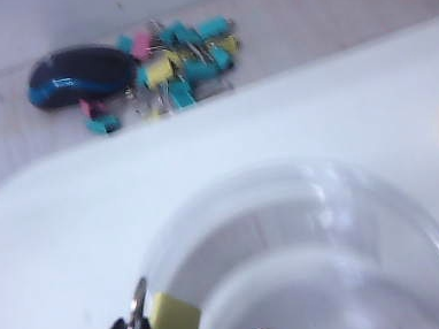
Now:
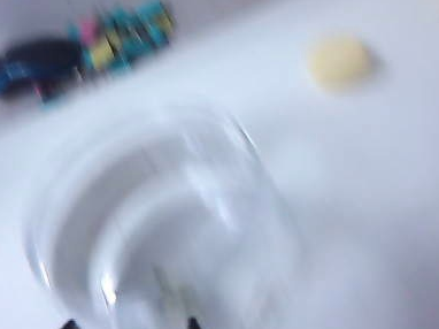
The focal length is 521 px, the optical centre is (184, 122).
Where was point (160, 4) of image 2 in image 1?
[224, 22]
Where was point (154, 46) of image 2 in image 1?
[218, 69]
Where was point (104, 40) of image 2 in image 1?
[161, 57]
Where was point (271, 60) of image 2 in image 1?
[386, 110]
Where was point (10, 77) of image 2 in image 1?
[55, 88]
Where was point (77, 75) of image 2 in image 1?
[126, 90]
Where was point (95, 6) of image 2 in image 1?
[150, 18]
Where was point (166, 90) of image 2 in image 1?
[254, 130]
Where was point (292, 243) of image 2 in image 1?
out of view
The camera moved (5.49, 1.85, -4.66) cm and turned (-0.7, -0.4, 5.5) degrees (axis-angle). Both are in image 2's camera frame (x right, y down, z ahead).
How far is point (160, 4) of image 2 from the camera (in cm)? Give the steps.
Match in image 1: (224, 22)
Lens distortion: small
Corrected for the turn = (224, 22) rotated by (0.7, 0.4, -5.5) degrees = (218, 12)
Parallax in x = 218 − 160 = 58 px
Pixels from centre = 218 − 184 = 34 px
Depth = (focal length × move right − pixels from centre × move ahead) / parallax = (521 × 5.49 − 34 × (-4.66)) / 58 = (2860.29 − (-158.44)) / 58 = 3018.73 / 58 = 52.0 cm
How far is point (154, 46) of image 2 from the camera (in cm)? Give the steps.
Match in image 1: (218, 69)
Lens distortion: small
Corrected for the turn = (218, 69) rotated by (0.7, 0.4, -5.5) degrees = (216, 59)
Parallax in x = 216 − 154 = 62 px
Pixels from centre = 216 − 184 = 32 px
Depth = (focal length × move right − pixels from centre × move ahead) / parallax = (521 × 5.49 − 32 × (-4.66)) / 62 = (2860.29 − (-149.12)) / 62 = 3009.41 / 62 = 48.5 cm
